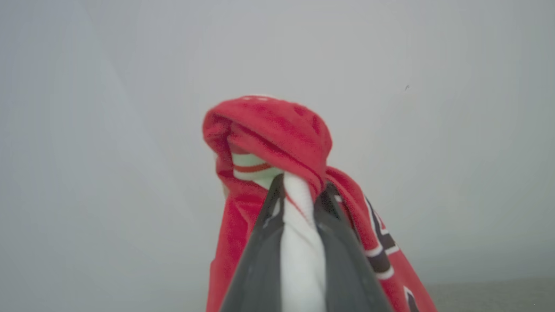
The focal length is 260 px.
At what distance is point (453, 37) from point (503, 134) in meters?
0.184

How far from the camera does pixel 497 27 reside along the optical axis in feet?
1.093

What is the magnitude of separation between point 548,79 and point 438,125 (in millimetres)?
167

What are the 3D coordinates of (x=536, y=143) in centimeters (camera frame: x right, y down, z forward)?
(42.1, -1.9, 38.0)

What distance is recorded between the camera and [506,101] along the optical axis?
0.371m

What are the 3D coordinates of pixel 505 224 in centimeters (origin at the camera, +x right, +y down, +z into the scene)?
(42.6, 13.0, 45.3)

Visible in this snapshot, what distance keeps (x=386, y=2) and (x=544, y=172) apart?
0.389 metres

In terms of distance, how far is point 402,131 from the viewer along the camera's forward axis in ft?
1.461

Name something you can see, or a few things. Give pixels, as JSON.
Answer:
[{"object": "garment", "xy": [269, 128]}]

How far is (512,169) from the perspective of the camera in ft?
1.343

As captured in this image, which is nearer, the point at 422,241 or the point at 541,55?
the point at 541,55

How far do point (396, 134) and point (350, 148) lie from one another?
8.7 centimetres

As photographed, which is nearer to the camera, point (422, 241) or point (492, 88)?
point (492, 88)

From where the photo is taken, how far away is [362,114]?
17.94 inches

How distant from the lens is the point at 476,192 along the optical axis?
1.466 feet

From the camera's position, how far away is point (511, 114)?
375 millimetres

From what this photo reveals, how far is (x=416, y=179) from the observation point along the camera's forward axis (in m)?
0.474

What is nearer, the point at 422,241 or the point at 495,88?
the point at 495,88
